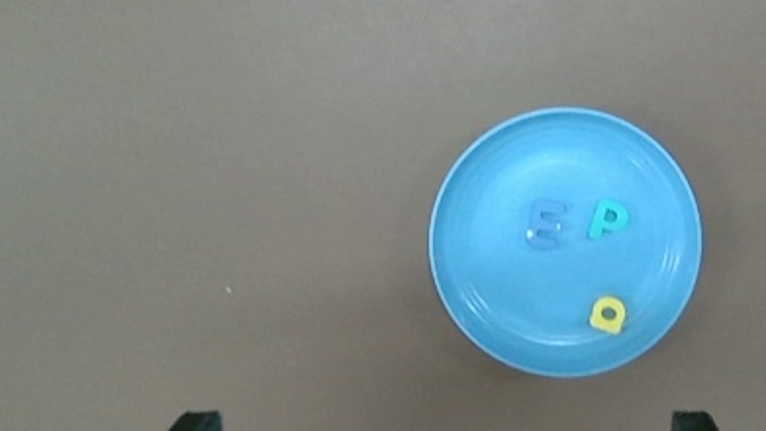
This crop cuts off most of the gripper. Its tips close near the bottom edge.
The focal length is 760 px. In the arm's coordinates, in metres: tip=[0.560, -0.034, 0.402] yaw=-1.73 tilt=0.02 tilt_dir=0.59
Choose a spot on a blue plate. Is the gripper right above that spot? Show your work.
Blue plate: at (567, 216)
Spot straight below the gripper: (490, 185)
Gap right in the image ≈ 0.057 m
Gap up in the image ≈ -0.025 m
Image right, in the arm's axes = (cos(yaw), sin(yaw)) = (cos(-1.73), sin(-1.73)) = (-0.159, -0.987)
Image up, in the arm's axes = (-sin(yaw), cos(yaw)) = (0.987, -0.159)
Move = gap right * image right + gap up * image up = 0.057 * (-0.159, -0.987) + (-0.025) * (0.987, -0.159) = (-0.034, -0.052) m
New position = tip + move = (0.560, -0.034) + (-0.034, -0.052) = (0.526, -0.086) m
Distance to move = sqrt((-0.034)^2 + (-0.052)^2) = 0.062 m
Lined up (within 0.02 m)? 0.062 >= 0.02, so no
